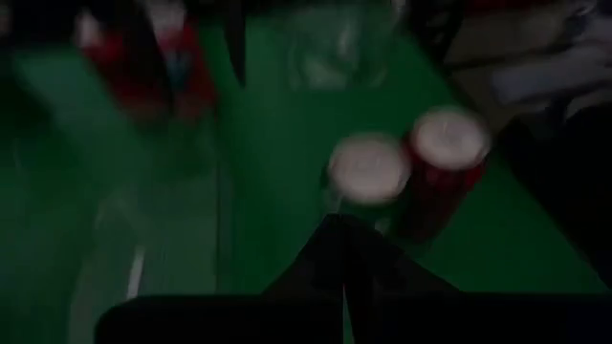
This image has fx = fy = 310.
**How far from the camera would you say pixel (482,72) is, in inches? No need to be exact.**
Roughly 63 inches.

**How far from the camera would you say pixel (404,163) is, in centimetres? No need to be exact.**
About 21 centimetres from the camera.

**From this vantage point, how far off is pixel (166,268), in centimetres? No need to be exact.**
It's 30 centimetres away.

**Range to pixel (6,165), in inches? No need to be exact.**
Looks like 15 inches.

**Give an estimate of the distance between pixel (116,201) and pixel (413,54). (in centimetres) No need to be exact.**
It comes to 47 centimetres.

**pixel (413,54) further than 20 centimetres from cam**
Yes.

